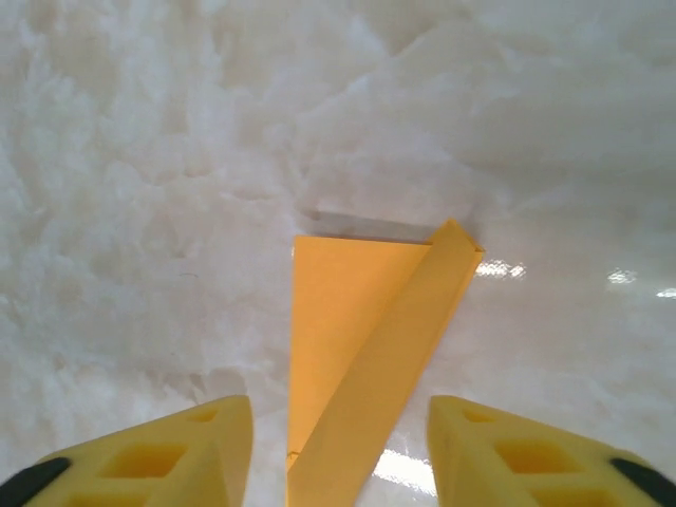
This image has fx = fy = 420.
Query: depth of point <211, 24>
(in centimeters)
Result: 20.8
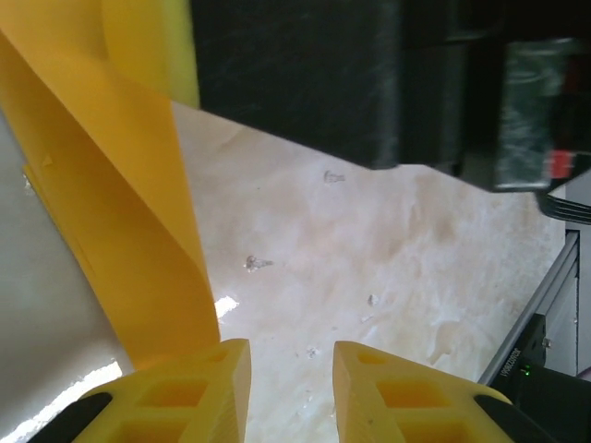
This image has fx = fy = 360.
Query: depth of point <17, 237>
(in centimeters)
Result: 8.8
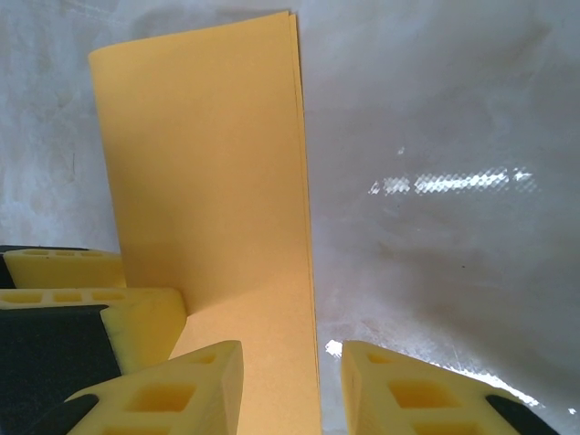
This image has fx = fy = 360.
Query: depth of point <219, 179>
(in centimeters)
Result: 13.8
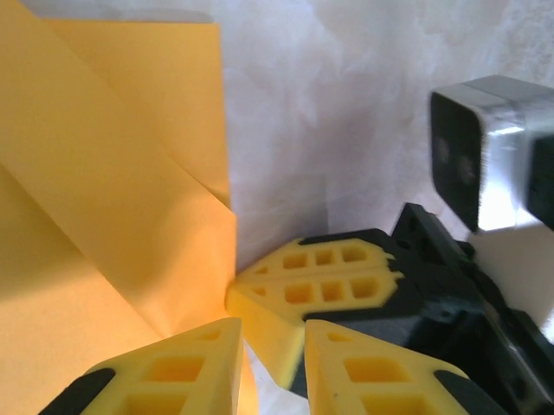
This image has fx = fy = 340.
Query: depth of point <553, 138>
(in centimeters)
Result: 7.4
